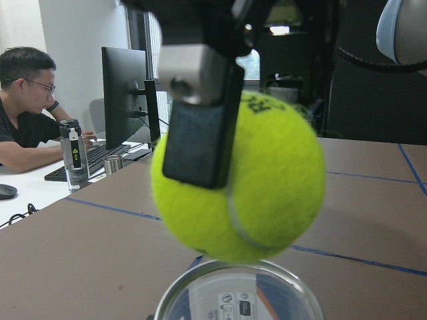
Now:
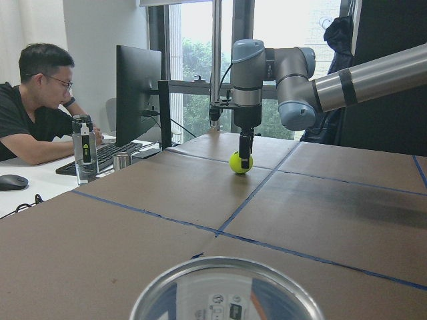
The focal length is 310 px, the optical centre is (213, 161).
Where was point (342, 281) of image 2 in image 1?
[343, 272]
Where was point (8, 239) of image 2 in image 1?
[6, 251]
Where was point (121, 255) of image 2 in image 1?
[124, 261]
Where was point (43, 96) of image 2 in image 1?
[25, 101]
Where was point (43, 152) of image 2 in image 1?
[29, 159]
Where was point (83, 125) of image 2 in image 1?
[72, 129]
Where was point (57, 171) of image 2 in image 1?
[46, 178]
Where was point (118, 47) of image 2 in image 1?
[103, 48]
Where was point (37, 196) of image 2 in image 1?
[30, 205]
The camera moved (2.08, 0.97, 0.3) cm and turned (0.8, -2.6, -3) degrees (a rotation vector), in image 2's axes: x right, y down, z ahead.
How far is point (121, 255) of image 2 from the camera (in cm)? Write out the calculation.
In image 1: (124, 261)
Lens distortion: small
With the camera's turn undone = (124, 261) rotated by (-0.8, 2.6, 3) degrees = (134, 260)
Disparity in x = 134 − 121 = 13 px
Pixels from centre = 134 − 213 = -79 px
Depth = (focal length × move right − pixels from centre × move ahead) / disparity = (310 × 2.08 − (-79) × 0.3) / 13 = (644.8 − (-23.7)) / 13 = 668.5 / 13 = 51.4 cm
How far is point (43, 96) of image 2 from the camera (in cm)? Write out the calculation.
In image 1: (25, 101)
Lens distortion: small
With the camera's turn undone = (25, 101) rotated by (-0.8, 2.6, 3) degrees = (47, 98)
Disparity in x = 47 − 43 = 4 px, too small to triangulate
Estimated depth ≈ 137.8 cm
